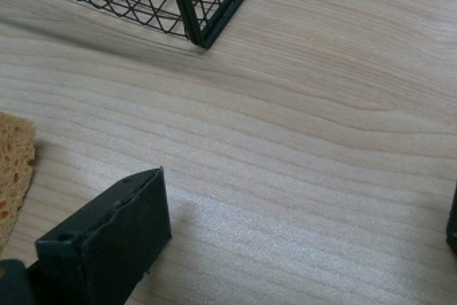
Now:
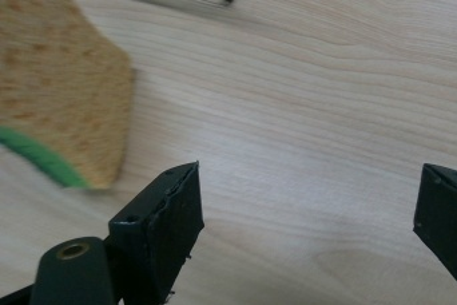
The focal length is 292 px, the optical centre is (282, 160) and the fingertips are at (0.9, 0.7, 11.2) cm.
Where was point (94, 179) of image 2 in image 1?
out of view
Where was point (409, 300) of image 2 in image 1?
out of view
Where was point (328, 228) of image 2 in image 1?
out of view
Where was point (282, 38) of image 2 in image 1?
[278, 98]
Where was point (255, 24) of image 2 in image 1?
[240, 79]
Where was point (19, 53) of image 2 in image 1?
out of view
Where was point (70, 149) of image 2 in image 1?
out of view
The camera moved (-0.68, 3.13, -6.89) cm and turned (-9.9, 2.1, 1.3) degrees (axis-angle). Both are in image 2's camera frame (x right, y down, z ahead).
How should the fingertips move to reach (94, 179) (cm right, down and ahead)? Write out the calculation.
Same point in image 1: out of view, so can't triangulate
Estimated depth ≈ 13.8 cm
Right of the camera = (x - centre x) * depth / focal length = (94 - 282) * 13.8 / 292 = -8.9 cm
Down from the camera = (y - centre y) * depth / focal length = (179 - 160) * 13.8 / 292 = 0.9 cm
From the fingertips = (right, down, depth) - fingertips = (-8.9, 0.9, 13.8) - (0.9, 0.7, 11.2) = (-9.8, 0.2, 2.6) cm
Between the fingers? no
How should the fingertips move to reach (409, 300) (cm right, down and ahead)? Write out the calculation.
Same point in image 1: out of view, so can't triangulate
Estimated depth ≈ 14.0 cm
Right of the camera = (x - centre x) * depth / focal length = (409 - 282) * 14.0 / 292 = 6.1 cm
Down from the camera = (y - centre y) * depth / focal length = (300 - 160) * 14.0 / 292 = 6.7 cm
From the fingertips = (right, down, depth) - fingertips = (6.1, 6.7, 14.0) - (0.9, 0.7, 11.2) = (5.2, 6.0, 2.8) cm
Between the fingers? no
